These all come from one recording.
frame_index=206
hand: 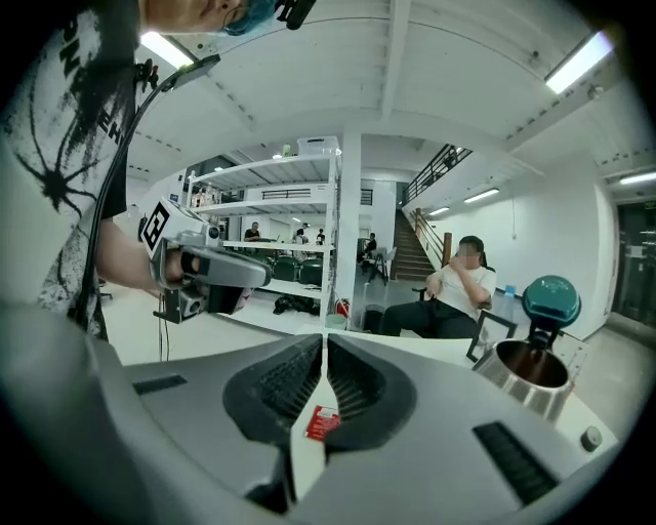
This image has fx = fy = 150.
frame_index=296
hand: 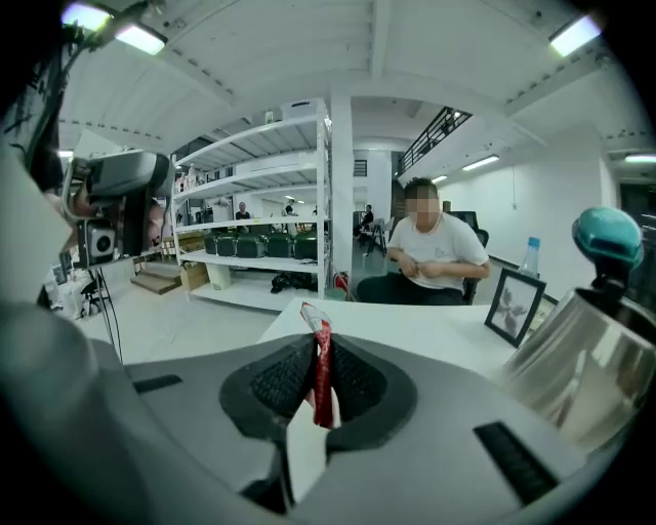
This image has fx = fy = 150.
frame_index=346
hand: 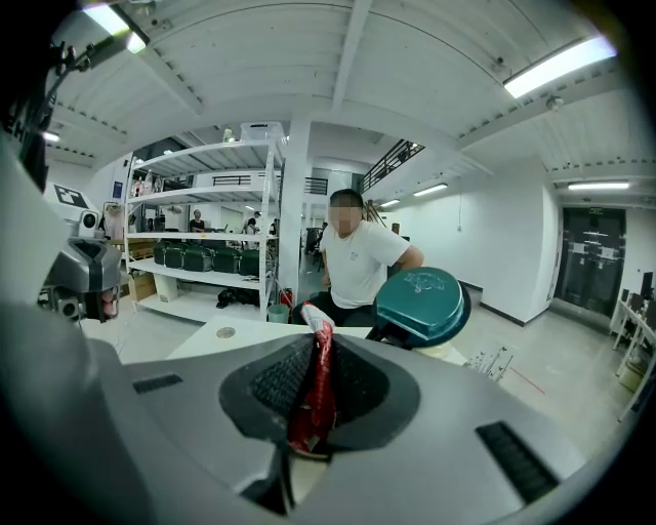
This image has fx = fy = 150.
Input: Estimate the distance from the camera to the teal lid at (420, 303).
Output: Depth: 0.11 metres.
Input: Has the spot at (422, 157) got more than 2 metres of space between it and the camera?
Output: Yes.
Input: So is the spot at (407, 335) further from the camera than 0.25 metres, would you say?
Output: No.
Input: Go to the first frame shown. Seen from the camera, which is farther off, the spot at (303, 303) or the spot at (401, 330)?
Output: The spot at (303, 303) is farther.
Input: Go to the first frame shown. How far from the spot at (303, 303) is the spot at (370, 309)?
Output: Best guess: 0.84 metres.
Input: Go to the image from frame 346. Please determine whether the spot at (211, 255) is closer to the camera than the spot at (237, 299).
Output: Yes.
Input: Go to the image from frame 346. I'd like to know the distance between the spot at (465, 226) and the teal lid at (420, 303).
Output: It comes to 4.23 metres.
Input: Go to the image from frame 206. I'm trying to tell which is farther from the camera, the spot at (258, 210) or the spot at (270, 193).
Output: The spot at (270, 193), by depth.
